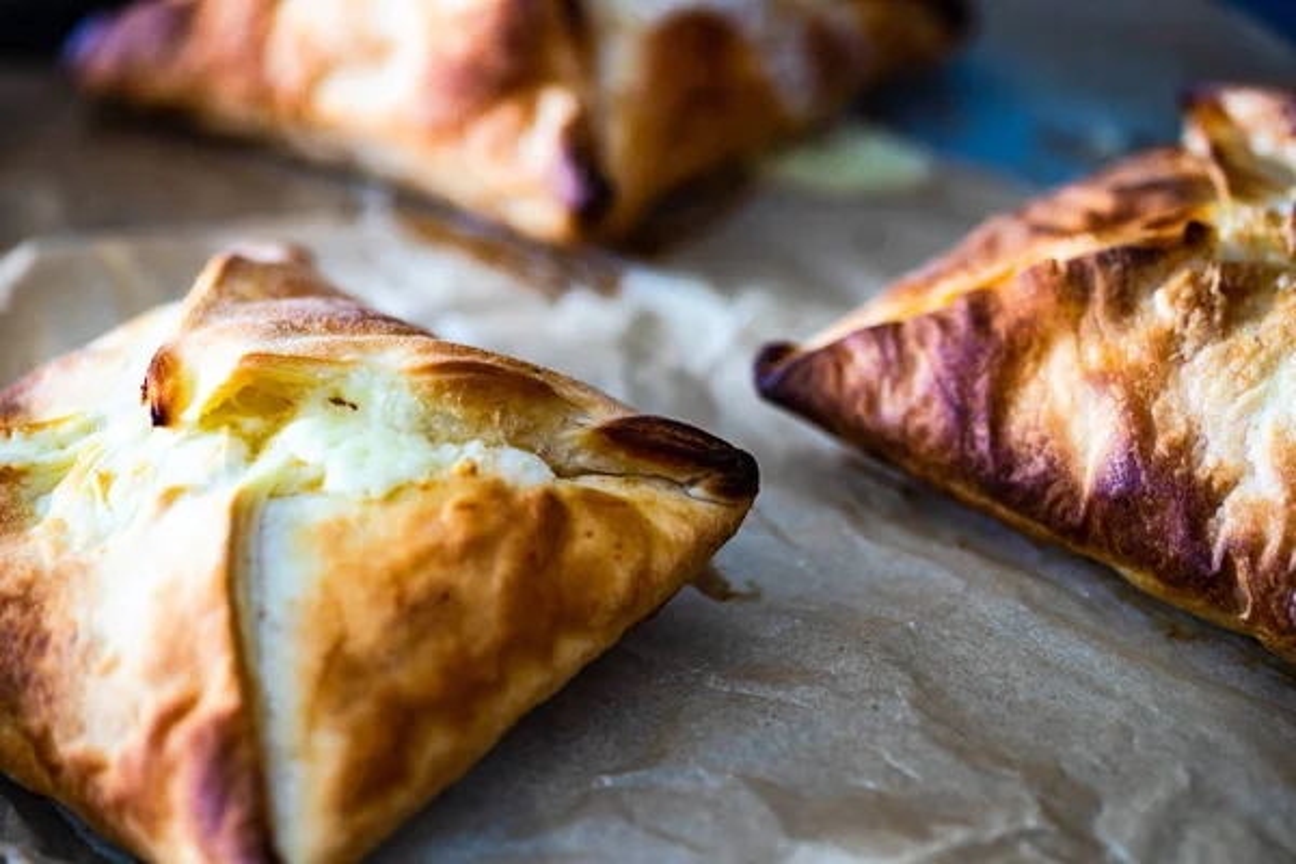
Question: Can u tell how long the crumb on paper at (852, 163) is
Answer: approx. 25 mm

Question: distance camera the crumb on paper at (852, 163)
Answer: approx. 321 mm

